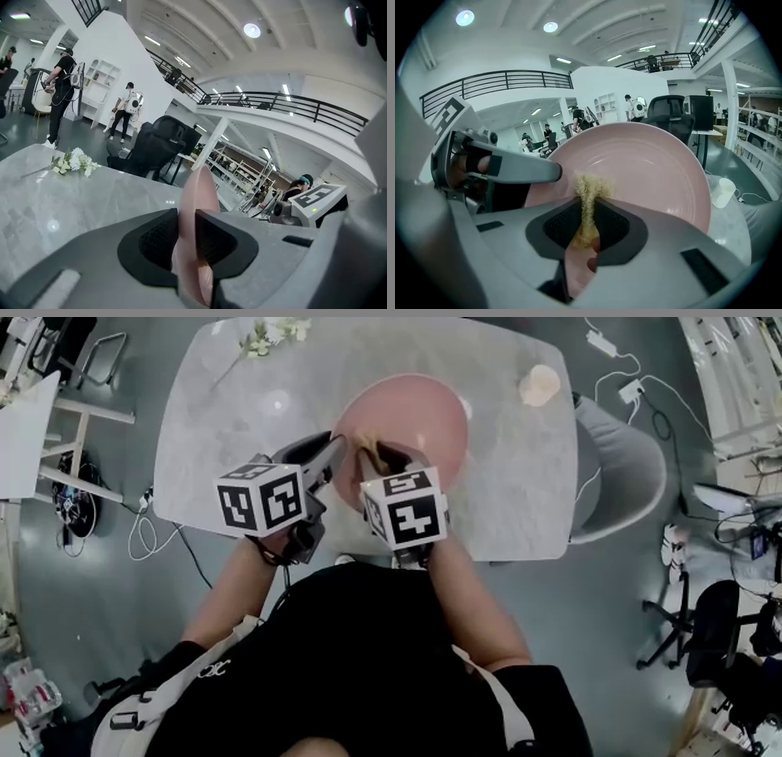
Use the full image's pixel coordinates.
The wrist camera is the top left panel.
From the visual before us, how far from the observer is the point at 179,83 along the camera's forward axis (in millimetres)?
4533

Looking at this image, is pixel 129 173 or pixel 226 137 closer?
pixel 129 173

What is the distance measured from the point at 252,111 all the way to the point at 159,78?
3.080 metres

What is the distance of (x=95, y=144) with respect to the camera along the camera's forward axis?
1711mm

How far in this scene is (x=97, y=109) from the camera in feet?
6.835

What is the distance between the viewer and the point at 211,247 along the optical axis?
0.225 feet

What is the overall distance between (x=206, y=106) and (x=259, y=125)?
2688mm

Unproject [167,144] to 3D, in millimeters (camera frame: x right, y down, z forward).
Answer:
(-211, -86, 832)

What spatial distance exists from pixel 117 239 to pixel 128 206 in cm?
42.6

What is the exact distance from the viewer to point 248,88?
12.409 ft

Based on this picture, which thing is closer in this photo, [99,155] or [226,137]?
[99,155]

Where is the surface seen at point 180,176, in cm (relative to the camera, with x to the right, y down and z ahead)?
(-38.0, 62.8, 289.2)

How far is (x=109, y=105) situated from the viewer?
2368 mm

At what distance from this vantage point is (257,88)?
11.337ft

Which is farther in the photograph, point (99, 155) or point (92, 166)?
point (99, 155)

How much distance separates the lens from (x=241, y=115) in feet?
10.550

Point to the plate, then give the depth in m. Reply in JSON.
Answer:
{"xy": [187, 233], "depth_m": 0.088}

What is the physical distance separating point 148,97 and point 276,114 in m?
3.740
